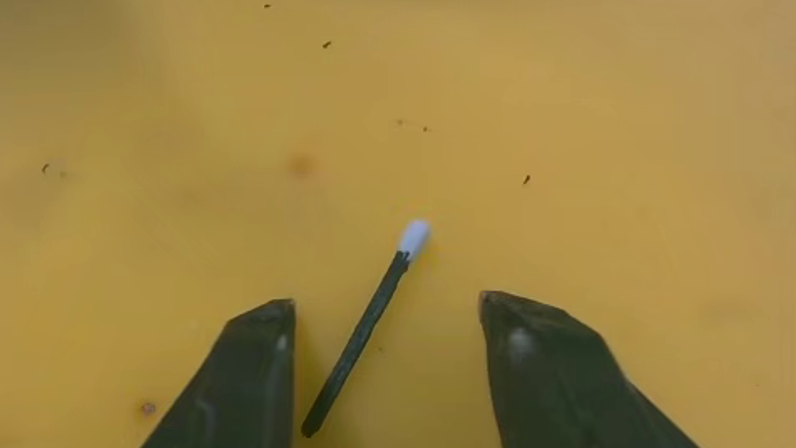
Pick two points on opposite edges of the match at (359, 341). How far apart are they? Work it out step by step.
Actual size ≈ 4.2 cm
Opposite edges: (309, 436), (424, 221)
Size in pixels = √((424 - 309)² + (436 - 221)²) = 244 px
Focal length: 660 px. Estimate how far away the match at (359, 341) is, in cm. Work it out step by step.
Depth = focal length · actual size / size in pixels = 660 · 4.2 / 244 = 11.4 cm
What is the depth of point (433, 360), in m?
0.10
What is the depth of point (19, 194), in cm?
11.5
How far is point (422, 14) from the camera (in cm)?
13.8
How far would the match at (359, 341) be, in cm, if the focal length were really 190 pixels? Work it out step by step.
Depth = focal length · actual size / size in pixels = 190 · 4.2 / 244 = 3.3 cm
